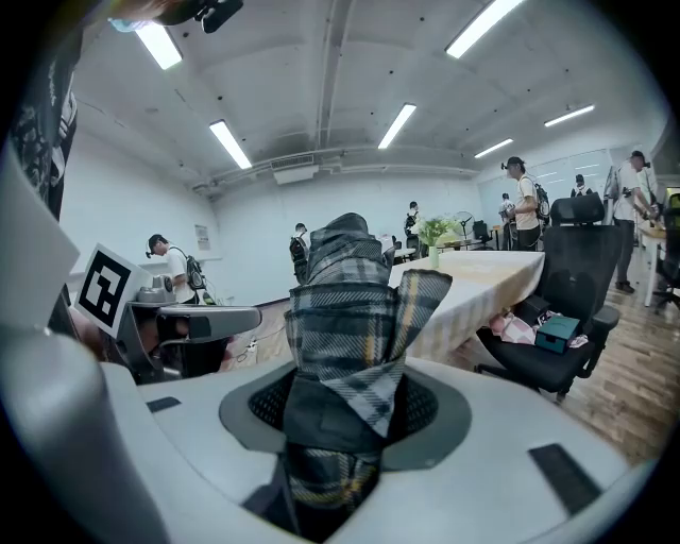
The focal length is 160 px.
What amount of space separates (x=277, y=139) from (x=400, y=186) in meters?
3.693

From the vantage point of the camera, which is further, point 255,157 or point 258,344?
point 255,157

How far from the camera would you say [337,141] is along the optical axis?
3499 mm

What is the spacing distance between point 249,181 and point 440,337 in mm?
5126

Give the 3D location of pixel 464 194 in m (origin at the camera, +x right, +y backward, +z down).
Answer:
(4.796, -5.052, -3.182)

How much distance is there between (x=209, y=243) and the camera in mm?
3244

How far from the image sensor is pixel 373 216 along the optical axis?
4.486 m

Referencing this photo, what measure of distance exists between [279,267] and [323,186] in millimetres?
2525

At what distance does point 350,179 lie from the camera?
4.219 m

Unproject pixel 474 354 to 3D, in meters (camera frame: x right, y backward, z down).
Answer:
(1.120, -1.063, 0.674)

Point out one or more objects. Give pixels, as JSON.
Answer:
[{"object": "umbrella", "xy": [345, 309]}]

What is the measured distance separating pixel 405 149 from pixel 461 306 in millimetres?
5682

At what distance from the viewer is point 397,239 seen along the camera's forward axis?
471.4 centimetres

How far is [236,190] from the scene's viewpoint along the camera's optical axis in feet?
11.883

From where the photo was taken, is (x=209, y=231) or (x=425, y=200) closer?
(x=209, y=231)

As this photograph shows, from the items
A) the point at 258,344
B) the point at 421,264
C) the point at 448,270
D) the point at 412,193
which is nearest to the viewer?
the point at 448,270

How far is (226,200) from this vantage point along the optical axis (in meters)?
3.604

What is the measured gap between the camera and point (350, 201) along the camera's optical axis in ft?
14.106
